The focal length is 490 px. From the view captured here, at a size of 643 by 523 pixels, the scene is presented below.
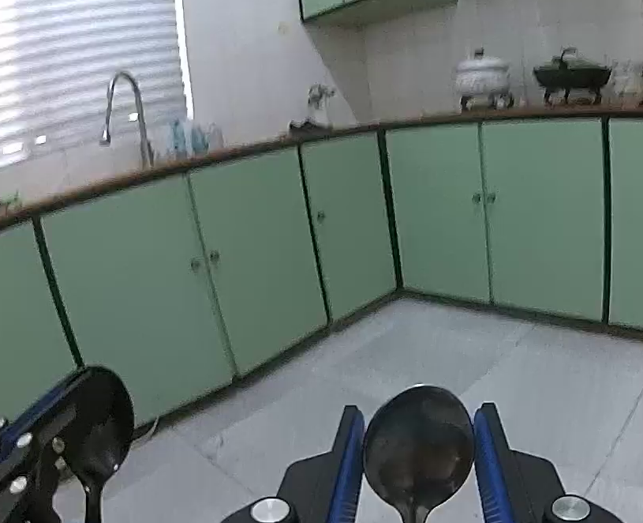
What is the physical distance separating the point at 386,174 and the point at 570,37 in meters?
1.013

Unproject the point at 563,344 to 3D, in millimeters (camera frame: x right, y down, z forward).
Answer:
(814, 280, 1478)

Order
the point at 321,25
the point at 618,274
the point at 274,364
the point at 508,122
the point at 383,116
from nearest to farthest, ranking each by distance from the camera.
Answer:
1. the point at 618,274
2. the point at 508,122
3. the point at 274,364
4. the point at 321,25
5. the point at 383,116

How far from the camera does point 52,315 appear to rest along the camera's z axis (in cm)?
120.5

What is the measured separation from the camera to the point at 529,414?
3.857 feet

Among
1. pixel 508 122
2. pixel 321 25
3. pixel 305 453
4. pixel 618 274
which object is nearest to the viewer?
pixel 305 453

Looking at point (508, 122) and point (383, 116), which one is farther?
point (383, 116)

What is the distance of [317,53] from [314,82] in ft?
0.541

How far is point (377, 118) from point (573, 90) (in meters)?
1.300

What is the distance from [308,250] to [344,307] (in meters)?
0.306

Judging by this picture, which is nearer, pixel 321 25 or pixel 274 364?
pixel 274 364

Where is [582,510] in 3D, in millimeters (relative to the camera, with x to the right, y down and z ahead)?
(42, 42, 64)

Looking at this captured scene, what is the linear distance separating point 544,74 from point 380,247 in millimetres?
976

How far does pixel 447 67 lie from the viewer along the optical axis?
223.0 cm

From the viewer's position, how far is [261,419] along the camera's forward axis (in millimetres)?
1428

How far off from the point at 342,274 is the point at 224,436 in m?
0.816

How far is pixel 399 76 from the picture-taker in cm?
247.0

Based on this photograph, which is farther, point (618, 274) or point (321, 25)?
point (321, 25)

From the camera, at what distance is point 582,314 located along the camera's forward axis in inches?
59.58

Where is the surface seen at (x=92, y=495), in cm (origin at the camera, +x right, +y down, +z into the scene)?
(-9.0, 8.3, 15.1)

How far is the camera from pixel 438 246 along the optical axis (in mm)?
1933

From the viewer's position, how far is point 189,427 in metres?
1.451

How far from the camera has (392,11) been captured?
2.202 m
